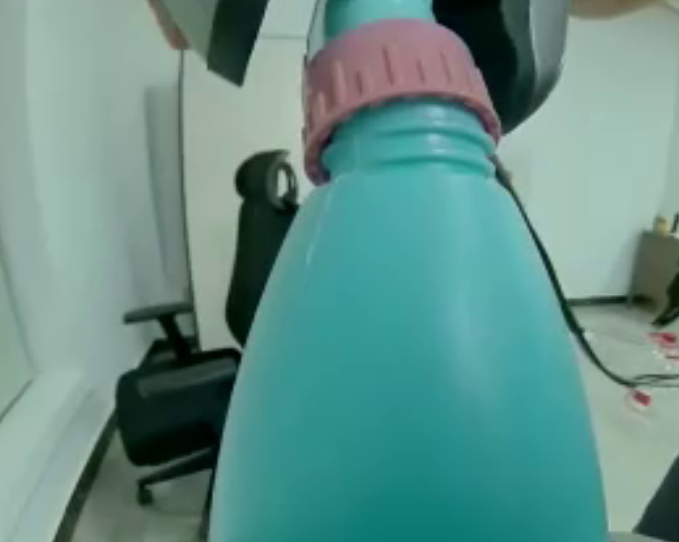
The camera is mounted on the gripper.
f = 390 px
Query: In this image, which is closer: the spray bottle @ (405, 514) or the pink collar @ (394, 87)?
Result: The spray bottle
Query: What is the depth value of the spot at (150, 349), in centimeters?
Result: Approx. 237 cm
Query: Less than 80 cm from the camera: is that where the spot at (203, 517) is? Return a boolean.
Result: False
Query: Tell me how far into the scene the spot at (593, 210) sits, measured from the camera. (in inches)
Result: Approx. 106 in
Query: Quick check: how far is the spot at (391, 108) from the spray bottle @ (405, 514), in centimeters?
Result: Approx. 7 cm
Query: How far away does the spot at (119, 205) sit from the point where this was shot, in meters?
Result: Approx. 2.04 m
